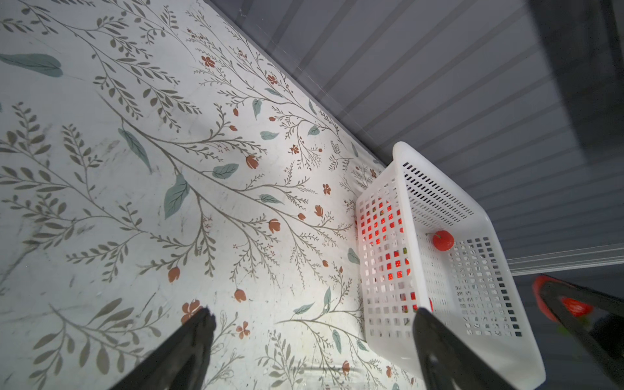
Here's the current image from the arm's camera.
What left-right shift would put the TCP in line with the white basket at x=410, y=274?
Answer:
Right 9.6 cm.
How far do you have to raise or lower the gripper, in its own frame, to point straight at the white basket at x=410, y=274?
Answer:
Down 7.3 cm.
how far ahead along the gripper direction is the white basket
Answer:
9.5 cm.
